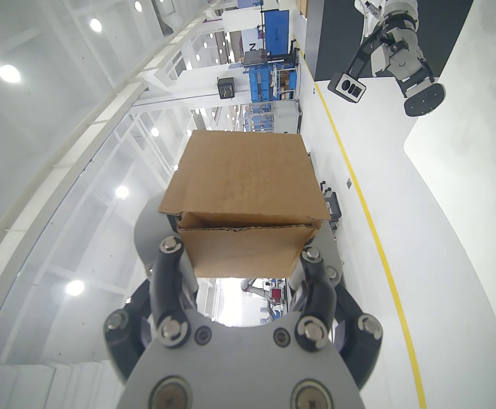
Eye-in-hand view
width of the carton at <243, 183>: 88 mm.
